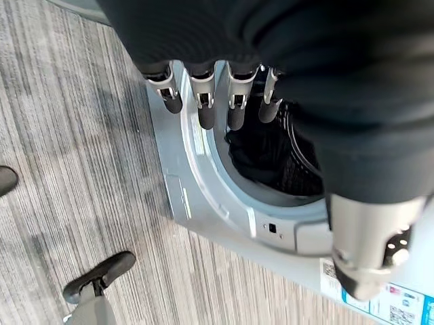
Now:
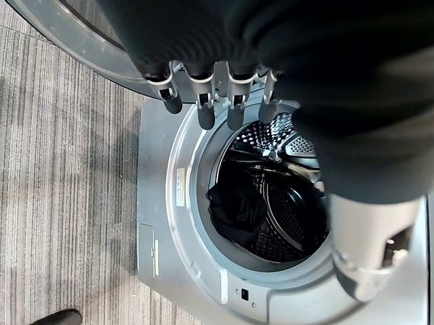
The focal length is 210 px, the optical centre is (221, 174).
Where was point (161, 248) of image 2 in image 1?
[189, 195]
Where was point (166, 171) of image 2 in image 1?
[180, 121]
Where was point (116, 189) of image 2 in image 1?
[137, 145]
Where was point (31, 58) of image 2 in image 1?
[16, 16]
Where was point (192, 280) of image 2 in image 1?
[222, 220]
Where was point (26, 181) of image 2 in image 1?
[52, 148]
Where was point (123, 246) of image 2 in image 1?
[155, 197]
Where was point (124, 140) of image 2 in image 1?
[132, 92]
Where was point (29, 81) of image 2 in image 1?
[22, 44]
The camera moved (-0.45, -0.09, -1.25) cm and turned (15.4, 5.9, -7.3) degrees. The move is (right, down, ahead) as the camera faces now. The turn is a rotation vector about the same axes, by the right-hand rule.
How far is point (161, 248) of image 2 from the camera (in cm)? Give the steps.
In image 1: (189, 195)
Lens distortion: small
Corrected for the turn = (189, 195) rotated by (-15.4, -5.9, 7.3) degrees = (157, 250)
Disparity in x = 157 − 161 = -4 px, too small to triangulate
Depth ≈ 48.5 cm
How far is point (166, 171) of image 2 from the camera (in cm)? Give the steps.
In image 1: (180, 121)
Lens distortion: small
Corrected for the turn = (180, 121) rotated by (-15.4, -5.9, 7.3) degrees = (162, 172)
Disparity in x = 162 − 166 = -4 px, too small to triangulate
Depth ≈ 48.4 cm
